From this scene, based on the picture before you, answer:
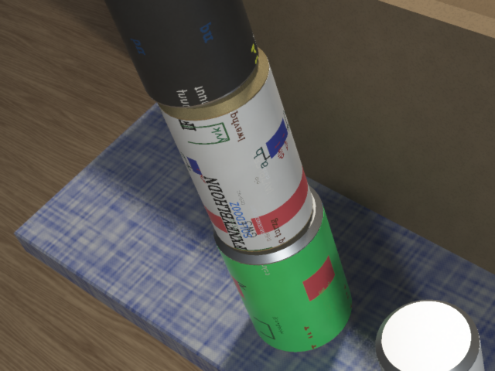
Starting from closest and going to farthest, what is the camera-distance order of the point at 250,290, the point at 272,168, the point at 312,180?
1. the point at 272,168
2. the point at 250,290
3. the point at 312,180

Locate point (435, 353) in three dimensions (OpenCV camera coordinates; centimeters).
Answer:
(9.5, 8.5, 44.7)

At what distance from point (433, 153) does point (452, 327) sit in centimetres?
15.9

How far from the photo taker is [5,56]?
2.79 m

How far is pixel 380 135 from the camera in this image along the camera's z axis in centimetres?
61.6

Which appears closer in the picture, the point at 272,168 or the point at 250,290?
the point at 272,168

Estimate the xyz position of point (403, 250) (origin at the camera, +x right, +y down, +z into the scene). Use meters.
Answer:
(0.117, 0.048, 0.666)

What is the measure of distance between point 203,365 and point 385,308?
0.467ft

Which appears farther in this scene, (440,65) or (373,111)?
(373,111)

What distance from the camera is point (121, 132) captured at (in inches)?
93.48

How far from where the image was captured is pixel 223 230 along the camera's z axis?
0.55m

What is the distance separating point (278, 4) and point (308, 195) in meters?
0.14

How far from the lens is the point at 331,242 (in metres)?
0.59

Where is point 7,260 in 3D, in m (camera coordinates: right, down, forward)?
(-0.582, 0.183, 2.154)

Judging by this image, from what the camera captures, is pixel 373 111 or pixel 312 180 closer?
pixel 373 111

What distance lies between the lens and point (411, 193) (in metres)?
0.64

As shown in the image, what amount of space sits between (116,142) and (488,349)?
0.41 meters

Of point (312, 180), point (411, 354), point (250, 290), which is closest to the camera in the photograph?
point (411, 354)

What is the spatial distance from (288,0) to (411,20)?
0.349 ft

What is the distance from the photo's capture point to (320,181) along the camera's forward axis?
73.3cm

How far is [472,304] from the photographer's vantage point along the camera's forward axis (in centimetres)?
61.8

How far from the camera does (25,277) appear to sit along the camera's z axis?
209.9cm

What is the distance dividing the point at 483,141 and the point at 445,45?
7.0cm
